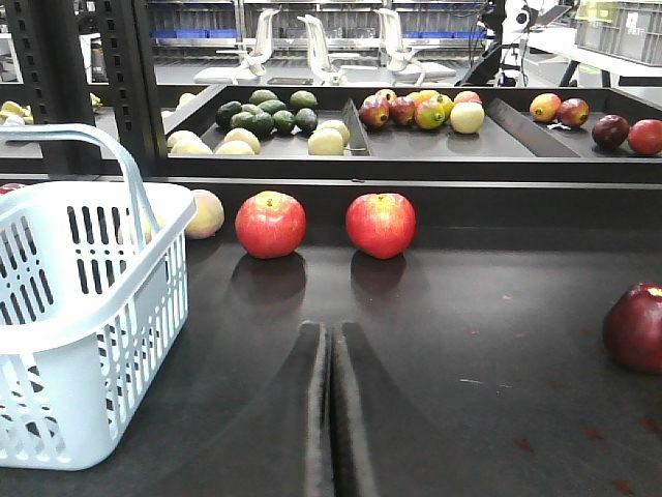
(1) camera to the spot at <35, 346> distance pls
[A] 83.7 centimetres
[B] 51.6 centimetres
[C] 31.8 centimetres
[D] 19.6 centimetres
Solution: [C] 31.8 centimetres
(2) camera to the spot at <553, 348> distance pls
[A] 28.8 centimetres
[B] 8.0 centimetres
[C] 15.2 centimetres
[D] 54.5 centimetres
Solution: [D] 54.5 centimetres
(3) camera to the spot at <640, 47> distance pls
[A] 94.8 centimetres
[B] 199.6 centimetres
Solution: [B] 199.6 centimetres
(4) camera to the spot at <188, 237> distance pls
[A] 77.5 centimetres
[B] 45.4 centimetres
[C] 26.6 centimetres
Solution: [A] 77.5 centimetres
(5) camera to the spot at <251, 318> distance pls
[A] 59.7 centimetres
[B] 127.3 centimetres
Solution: [A] 59.7 centimetres
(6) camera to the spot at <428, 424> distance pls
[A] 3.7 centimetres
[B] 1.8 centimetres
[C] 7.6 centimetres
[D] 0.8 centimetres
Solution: [C] 7.6 centimetres
